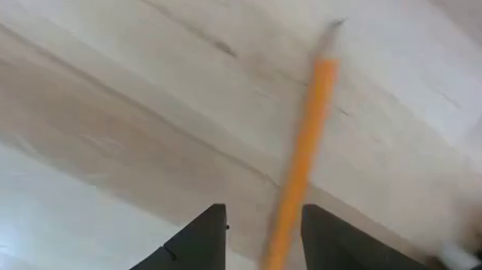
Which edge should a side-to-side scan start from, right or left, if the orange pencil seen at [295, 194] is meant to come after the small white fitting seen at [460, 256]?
Right
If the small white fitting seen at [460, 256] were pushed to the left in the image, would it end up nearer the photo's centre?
Yes
